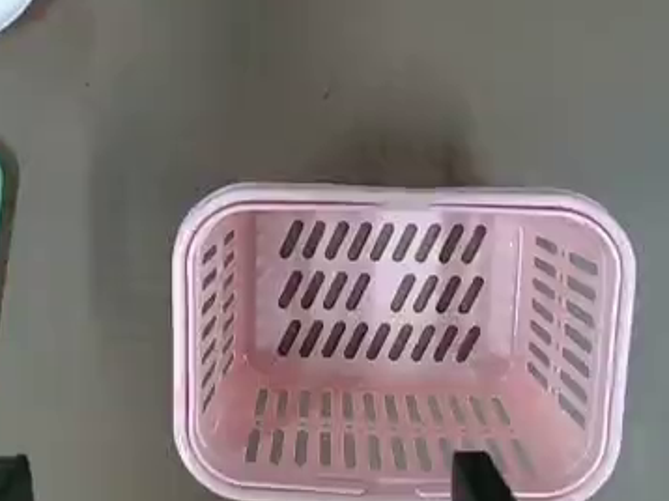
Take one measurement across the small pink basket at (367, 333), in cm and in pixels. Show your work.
Actual span: about 27.4 cm
Opposite edges: (175, 341), (626, 354)
Apparent span = sqrt((626 - 175)^2 + (354 - 341)^2) = 451 px
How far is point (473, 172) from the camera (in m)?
0.569
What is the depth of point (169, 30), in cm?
56.9
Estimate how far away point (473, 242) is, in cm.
57.8
